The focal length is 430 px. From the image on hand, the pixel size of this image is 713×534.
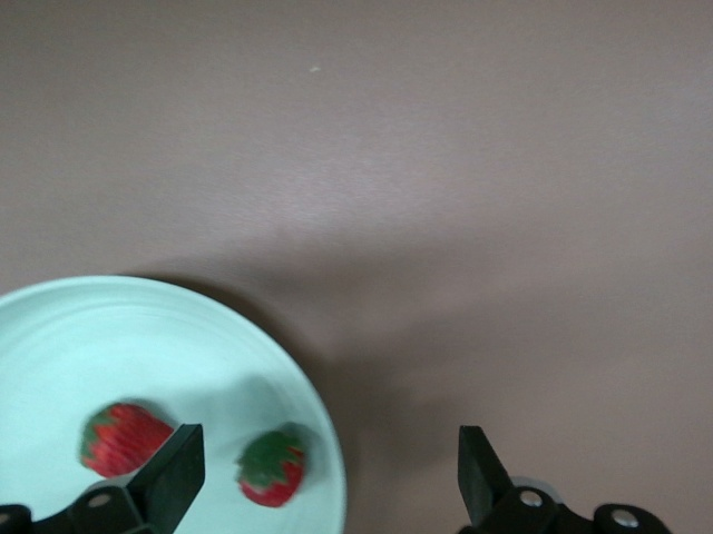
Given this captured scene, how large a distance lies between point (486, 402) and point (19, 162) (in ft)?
0.81

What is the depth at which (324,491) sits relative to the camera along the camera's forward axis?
19.8 centimetres

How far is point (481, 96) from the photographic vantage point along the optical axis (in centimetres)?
20.4

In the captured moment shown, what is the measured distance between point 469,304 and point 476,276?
0.046 ft

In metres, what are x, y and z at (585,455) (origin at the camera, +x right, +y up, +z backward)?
(0.117, -0.095, -0.222)

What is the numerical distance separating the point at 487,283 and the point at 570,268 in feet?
0.14

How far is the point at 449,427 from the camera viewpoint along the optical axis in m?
0.22

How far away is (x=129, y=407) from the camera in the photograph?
0.19 metres

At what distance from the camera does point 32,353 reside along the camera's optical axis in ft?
0.63

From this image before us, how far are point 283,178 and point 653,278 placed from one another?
0.19 meters

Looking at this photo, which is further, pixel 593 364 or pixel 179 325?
pixel 593 364

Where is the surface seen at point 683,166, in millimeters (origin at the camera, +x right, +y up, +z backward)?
(161, 53, -212)

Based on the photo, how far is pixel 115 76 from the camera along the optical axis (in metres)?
0.19

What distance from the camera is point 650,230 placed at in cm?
21.4

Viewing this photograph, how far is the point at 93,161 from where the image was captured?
0.20 meters

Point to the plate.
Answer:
[68,334]
